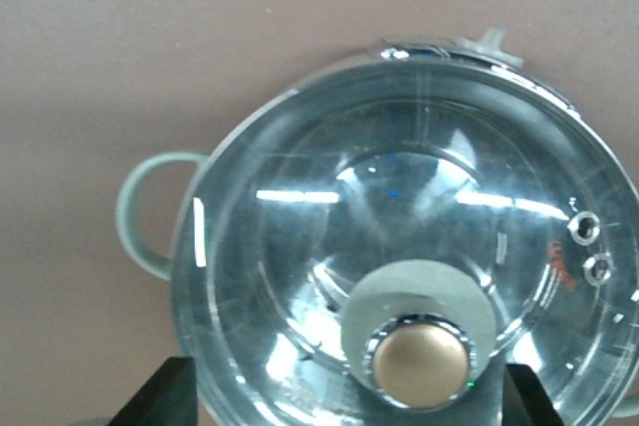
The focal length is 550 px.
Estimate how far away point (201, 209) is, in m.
0.261
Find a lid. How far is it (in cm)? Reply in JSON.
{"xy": [422, 154], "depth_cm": 33.0}
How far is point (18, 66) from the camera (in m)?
0.378
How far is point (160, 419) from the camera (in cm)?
12.7
